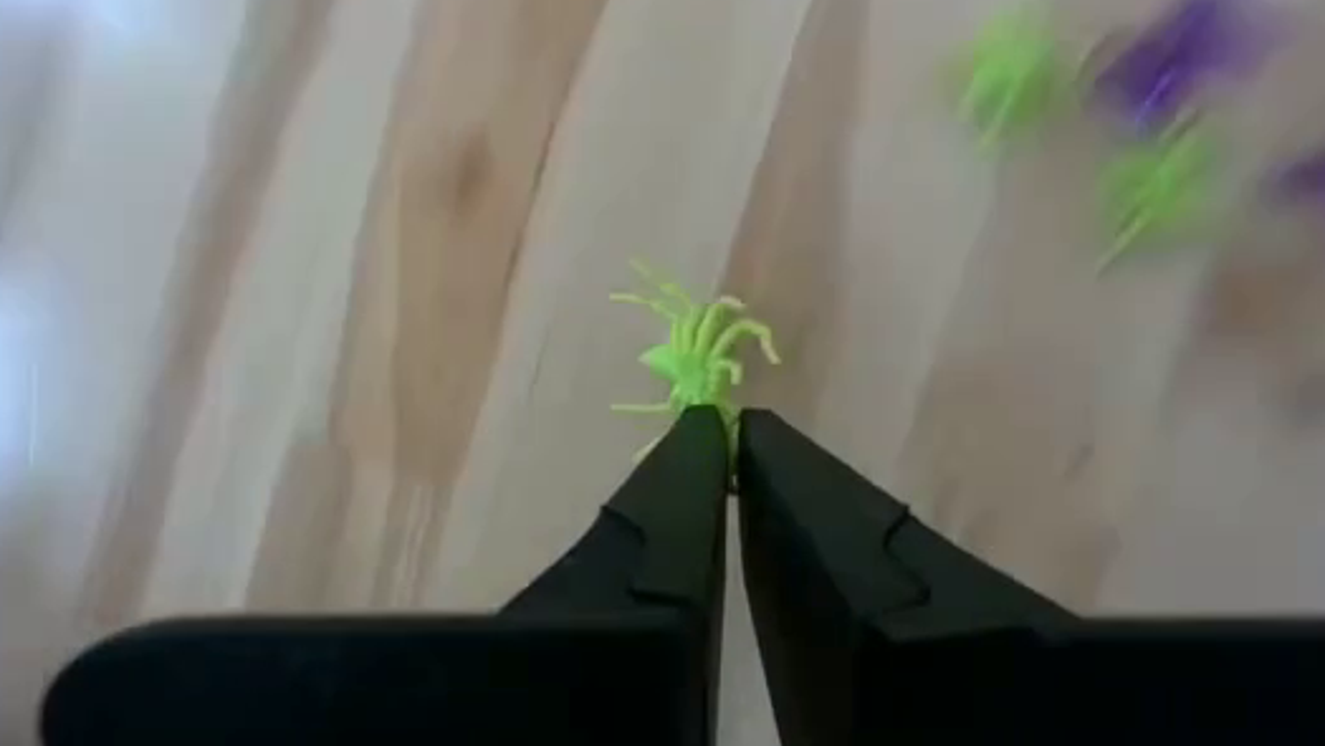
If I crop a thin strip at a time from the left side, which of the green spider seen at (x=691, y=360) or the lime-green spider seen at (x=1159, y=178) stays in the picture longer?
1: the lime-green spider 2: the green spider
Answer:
1
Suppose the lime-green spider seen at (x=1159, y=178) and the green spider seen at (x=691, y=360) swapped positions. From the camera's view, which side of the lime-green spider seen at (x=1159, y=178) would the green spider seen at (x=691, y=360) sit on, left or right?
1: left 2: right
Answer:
2
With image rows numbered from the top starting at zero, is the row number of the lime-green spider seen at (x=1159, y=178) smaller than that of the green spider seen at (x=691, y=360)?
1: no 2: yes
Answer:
2
